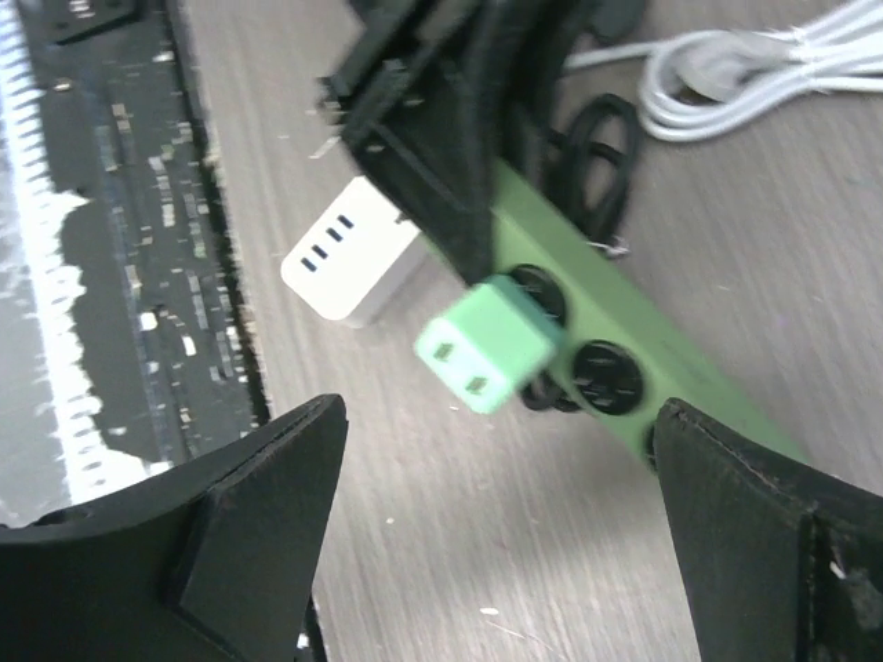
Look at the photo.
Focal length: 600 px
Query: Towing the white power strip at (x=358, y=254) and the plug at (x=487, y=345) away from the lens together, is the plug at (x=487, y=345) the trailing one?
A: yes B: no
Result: A
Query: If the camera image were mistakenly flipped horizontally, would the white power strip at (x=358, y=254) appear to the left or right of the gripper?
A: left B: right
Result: B
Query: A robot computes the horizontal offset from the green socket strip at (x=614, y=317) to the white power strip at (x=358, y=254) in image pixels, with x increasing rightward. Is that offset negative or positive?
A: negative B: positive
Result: A
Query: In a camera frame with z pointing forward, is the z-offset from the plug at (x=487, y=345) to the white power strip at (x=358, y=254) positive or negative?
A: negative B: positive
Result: B
